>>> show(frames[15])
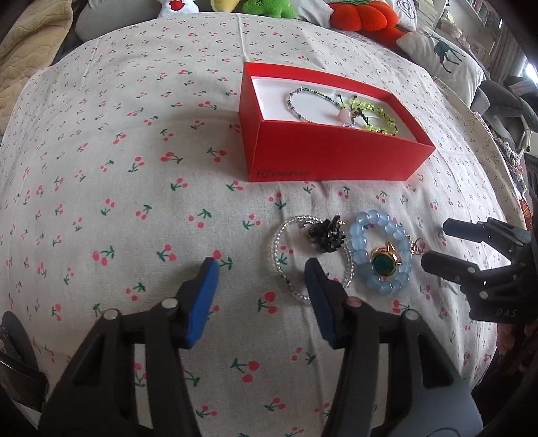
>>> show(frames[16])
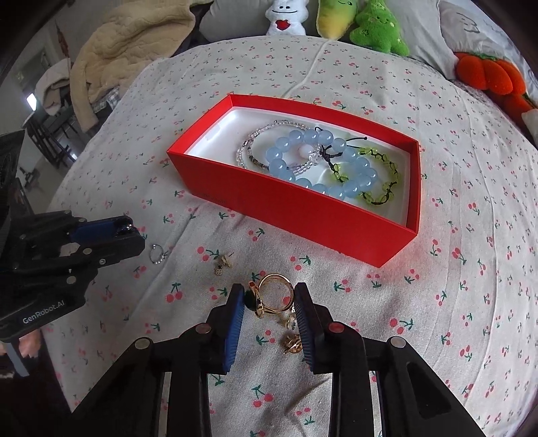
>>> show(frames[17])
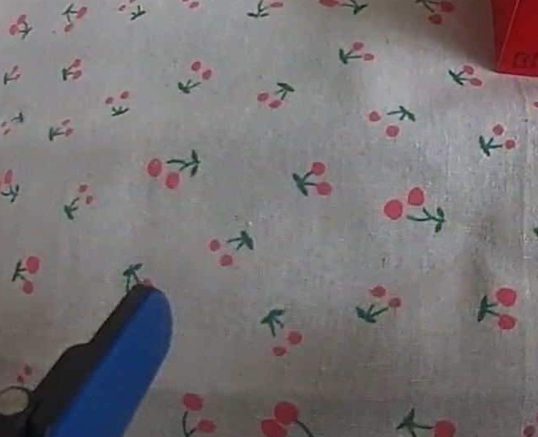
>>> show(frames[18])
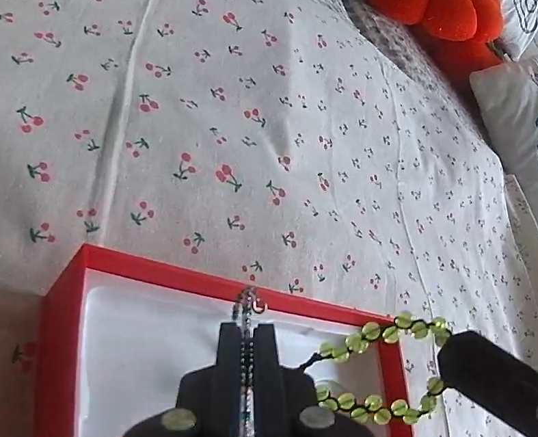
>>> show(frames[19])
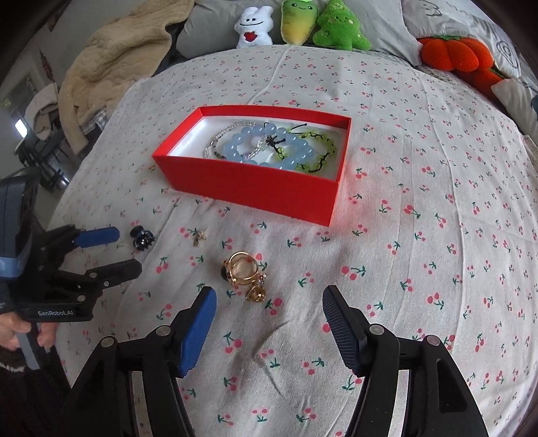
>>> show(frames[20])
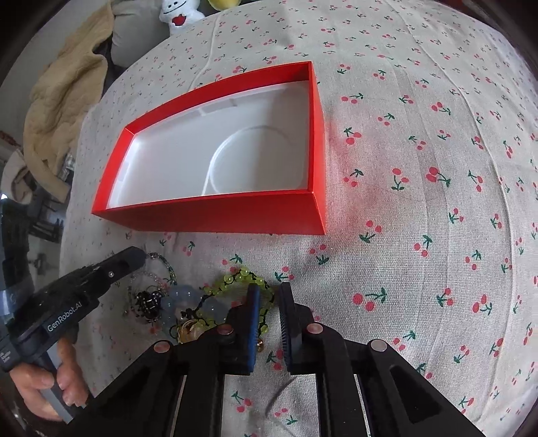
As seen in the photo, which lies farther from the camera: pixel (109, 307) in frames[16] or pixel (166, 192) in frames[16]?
pixel (166, 192) in frames[16]
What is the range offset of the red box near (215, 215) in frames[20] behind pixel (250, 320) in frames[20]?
0.024 m
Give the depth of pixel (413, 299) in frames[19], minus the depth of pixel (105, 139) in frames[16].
-0.164 m
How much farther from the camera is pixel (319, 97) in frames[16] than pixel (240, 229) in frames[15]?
0.087 m
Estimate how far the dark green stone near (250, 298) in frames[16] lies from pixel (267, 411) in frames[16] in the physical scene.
0.079 m
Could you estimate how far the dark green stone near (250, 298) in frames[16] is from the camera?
0.119 m
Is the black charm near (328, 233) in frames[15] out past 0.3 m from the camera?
no
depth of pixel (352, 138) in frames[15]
0.124 m
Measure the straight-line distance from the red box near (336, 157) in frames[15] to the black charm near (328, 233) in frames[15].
0.056 m
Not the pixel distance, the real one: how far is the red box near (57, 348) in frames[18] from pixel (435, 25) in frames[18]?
0.816 m
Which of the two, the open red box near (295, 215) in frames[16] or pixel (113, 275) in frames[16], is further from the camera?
pixel (113, 275) in frames[16]
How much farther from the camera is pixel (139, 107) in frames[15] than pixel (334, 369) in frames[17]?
0.035 m
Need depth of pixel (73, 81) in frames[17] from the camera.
0.197 m
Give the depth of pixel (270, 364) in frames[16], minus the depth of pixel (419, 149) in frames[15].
-0.022 m
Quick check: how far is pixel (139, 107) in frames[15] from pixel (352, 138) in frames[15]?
0.209 m
